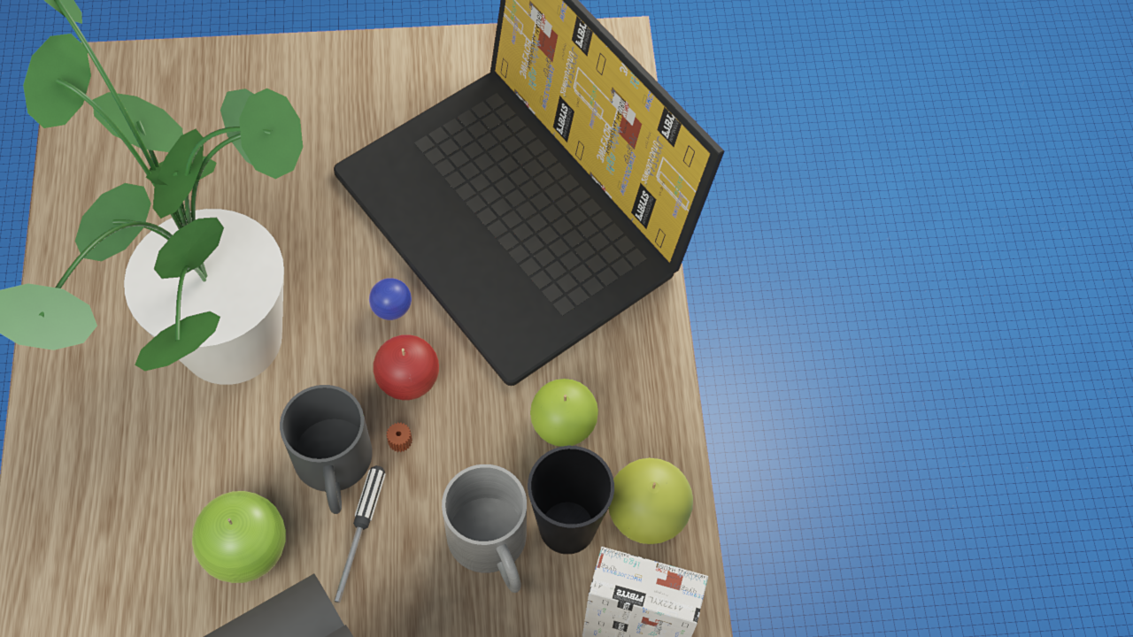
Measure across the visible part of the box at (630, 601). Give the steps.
True span: about 9.1 cm
Edge pixels: (589, 591), (697, 618)
Span in the image = sqrt((697 - 589)^2 + (618 - 591)^2) = 111 px
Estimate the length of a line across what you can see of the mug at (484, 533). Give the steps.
True span: about 10.2 cm
Edge pixels: (484, 464), (484, 572)
Span in the image = 572 - 464 = 108 px
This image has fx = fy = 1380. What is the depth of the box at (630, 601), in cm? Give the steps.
Depth = focal length * true span / span in the image = 1380 * 9.1 / 111 = 113.1 cm
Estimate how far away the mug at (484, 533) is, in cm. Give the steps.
Depth = focal length * true span / span in the image = 1380 * 10.2 / 108 = 130.3 cm
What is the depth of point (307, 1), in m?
2.487
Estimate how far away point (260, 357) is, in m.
1.343
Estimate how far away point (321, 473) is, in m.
1.283
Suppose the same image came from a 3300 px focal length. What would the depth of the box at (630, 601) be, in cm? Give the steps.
Depth = focal length * true span / span in the image = 3300 * 9.1 / 111 = 270.5 cm
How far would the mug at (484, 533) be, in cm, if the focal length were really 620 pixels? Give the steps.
Depth = focal length * true span / span in the image = 620 * 10.2 / 108 = 58.6 cm
